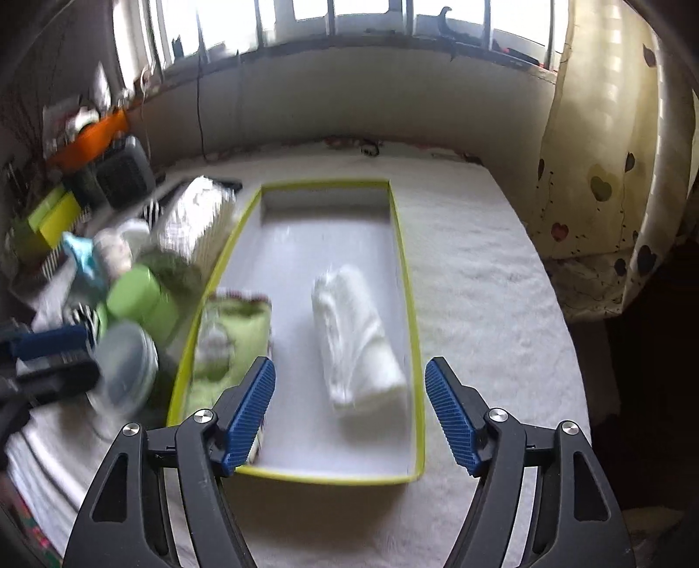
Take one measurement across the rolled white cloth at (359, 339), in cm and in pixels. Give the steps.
True size ≈ 4.3 cm
Edges: (320, 350), (385, 333)
Apparent size = sqrt((385 - 320)^2 + (350 - 333)^2) = 67 px
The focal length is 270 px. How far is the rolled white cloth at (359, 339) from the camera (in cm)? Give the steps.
Distance from the camera = focal length * true size / apparent size = 270 * 4.3 / 67 = 17.3 cm
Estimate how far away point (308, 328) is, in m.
0.203
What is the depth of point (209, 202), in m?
0.237
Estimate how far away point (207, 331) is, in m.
0.160
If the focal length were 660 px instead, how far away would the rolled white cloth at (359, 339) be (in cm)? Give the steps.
Distance from the camera = focal length * true size / apparent size = 660 * 4.3 / 67 = 42.4 cm
